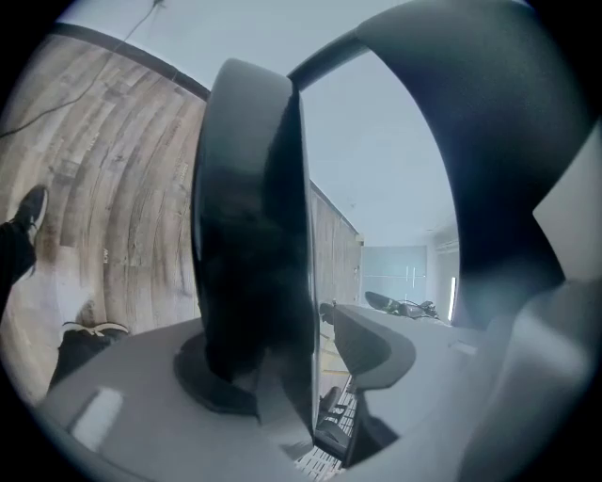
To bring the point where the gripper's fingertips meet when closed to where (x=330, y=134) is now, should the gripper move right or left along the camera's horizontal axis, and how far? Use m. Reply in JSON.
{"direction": "right", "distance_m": 0.209}

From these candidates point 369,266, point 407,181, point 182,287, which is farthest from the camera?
point 369,266

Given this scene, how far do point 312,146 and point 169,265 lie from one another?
1.156 meters

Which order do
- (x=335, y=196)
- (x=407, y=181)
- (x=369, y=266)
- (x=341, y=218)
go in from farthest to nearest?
(x=369, y=266) > (x=341, y=218) > (x=335, y=196) > (x=407, y=181)

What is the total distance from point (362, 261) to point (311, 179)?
418.6cm

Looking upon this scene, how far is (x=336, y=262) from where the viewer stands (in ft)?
7.774

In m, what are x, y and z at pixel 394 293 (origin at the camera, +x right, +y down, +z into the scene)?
(3.059, 1.770, 3.873)

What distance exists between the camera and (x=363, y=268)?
4.655 metres

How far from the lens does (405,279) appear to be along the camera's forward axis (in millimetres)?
3829

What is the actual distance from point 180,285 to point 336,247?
2219mm

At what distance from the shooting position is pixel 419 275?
3.650 meters

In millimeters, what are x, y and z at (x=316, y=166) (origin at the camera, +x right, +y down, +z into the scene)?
(163, -657, 1216)

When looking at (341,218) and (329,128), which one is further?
(341,218)

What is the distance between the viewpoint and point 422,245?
149.17 inches

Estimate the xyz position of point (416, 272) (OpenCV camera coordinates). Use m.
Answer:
(3.749, 1.108, 3.719)

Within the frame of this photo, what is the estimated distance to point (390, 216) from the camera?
234.9cm

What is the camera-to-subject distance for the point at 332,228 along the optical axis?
2.237m

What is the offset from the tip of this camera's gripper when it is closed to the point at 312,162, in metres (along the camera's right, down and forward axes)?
(0.116, -0.717, 1.051)

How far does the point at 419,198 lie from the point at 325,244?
1434 mm

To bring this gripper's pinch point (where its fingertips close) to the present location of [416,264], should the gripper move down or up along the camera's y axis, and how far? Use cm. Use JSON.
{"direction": "down", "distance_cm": 79.3}

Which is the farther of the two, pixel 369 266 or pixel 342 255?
pixel 369 266

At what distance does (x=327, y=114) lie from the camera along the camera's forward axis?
0.674 metres

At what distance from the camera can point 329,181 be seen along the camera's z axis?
4.781 ft

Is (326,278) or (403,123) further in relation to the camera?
(326,278)

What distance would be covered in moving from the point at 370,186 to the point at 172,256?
1798mm

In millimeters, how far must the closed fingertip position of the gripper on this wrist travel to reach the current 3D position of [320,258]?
1728

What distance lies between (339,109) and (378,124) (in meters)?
0.274
